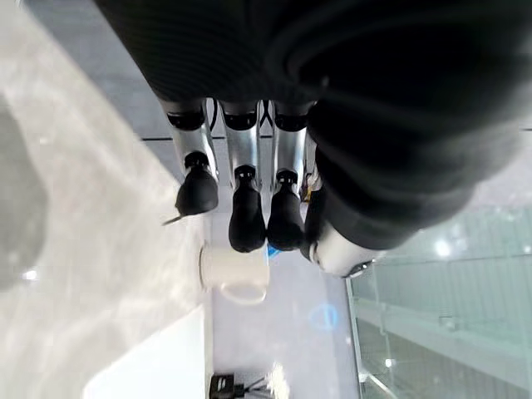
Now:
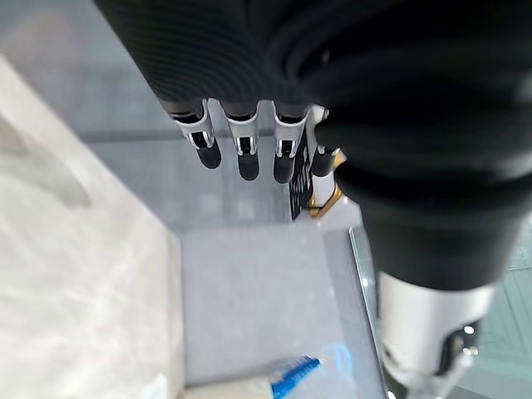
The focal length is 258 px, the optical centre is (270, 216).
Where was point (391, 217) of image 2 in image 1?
on the gripper
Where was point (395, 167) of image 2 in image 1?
on the gripper
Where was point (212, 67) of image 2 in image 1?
on the gripper
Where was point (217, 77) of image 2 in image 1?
on the gripper
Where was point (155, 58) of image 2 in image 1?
on the gripper
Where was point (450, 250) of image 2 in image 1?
on the gripper
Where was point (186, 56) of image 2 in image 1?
on the gripper
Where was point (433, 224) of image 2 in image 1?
on the gripper
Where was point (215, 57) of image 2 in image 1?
on the gripper
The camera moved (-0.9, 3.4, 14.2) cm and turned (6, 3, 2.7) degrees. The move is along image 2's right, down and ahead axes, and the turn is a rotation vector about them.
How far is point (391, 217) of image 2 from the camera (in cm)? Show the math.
Same point in image 1: it moves with the camera, so can't triangulate
Estimated depth ≈ 7.0 cm
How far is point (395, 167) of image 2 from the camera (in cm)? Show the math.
Same point in image 1: it moves with the camera, so can't triangulate
Estimated depth ≈ 6.2 cm
